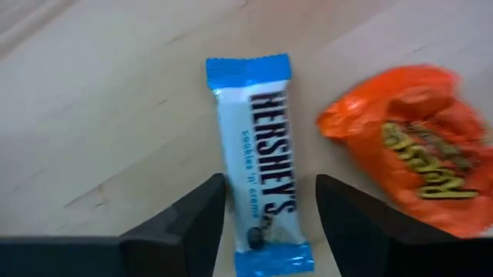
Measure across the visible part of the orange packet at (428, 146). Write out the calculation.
Real span ≈ 4.5 cm
Edges: (384, 192), (469, 105)
Apparent span = √((469 - 384)² + (192 - 105)²) = 122 px
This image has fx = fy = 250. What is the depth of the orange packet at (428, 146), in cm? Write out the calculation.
Depth = focal length · real span / apparent span = 250 · 4.5 / 122 = 9.2 cm
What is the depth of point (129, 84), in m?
0.103
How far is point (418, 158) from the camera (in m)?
0.096
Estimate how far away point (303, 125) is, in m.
0.108
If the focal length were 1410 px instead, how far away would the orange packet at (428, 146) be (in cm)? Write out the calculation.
Depth = focal length · real span / apparent span = 1410 · 4.5 / 122 = 52.0 cm
